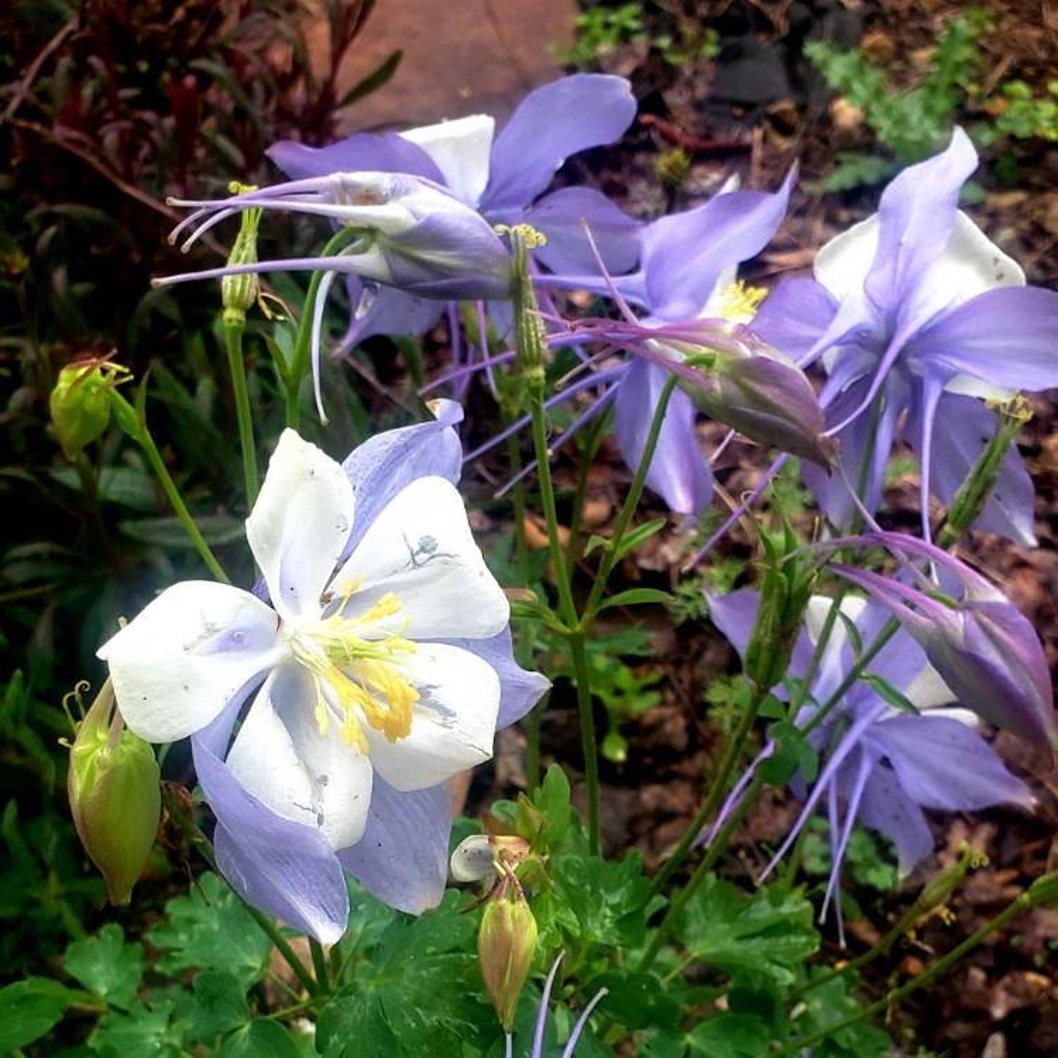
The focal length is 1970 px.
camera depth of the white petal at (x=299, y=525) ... 26.9 centimetres
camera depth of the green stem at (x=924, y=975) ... 37.5 centimetres
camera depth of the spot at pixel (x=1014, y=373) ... 32.7 centimetres
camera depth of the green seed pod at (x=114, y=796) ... 26.3 centimetres
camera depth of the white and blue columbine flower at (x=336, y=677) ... 27.2 centimetres
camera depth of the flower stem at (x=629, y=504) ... 32.1 centimetres
